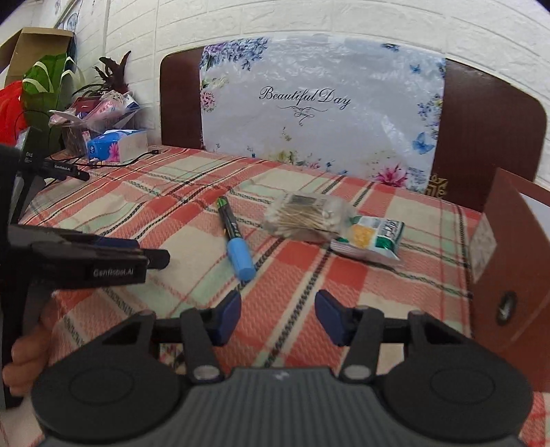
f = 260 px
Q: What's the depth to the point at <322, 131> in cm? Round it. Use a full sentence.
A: From where the picture was taken, the point at <322, 131> is about 41 centimeters away.
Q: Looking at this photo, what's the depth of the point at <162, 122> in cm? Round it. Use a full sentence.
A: Measured from the camera, the point at <162, 122> is 58 centimeters away.
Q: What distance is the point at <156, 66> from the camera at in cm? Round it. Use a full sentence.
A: The z-distance from the camera to the point at <156, 66> is 51 centimeters.
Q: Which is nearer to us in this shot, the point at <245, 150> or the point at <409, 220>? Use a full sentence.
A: Of the point at <409, 220> and the point at <245, 150>, the one nearer the lens is the point at <409, 220>.
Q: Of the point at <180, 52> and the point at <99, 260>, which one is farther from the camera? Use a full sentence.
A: Of the point at <99, 260> and the point at <180, 52>, the more remote from the camera is the point at <180, 52>.
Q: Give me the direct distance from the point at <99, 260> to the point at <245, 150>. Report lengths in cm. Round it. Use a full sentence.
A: As the crow flies, the point at <99, 260> to the point at <245, 150> is 43 centimeters.
